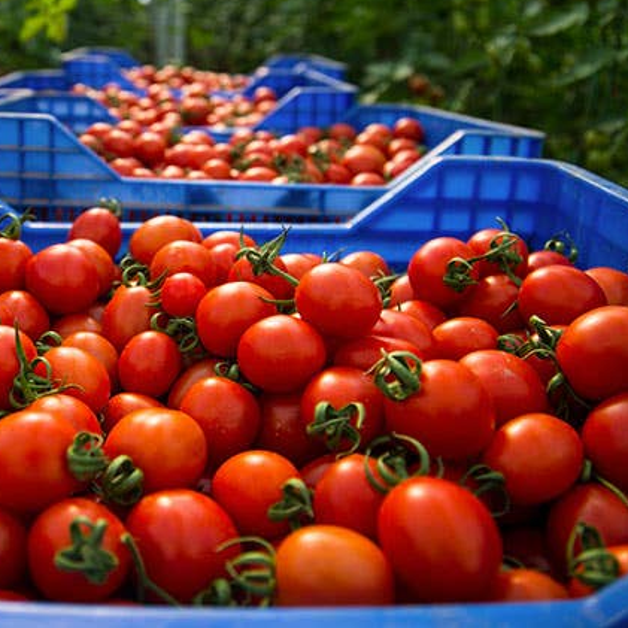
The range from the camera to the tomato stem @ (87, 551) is 43 centimeters.
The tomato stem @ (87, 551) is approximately 3 centimeters in width.
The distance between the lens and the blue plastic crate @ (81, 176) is 87 centimeters.
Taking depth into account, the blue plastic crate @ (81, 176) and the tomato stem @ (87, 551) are 48 centimeters apart.
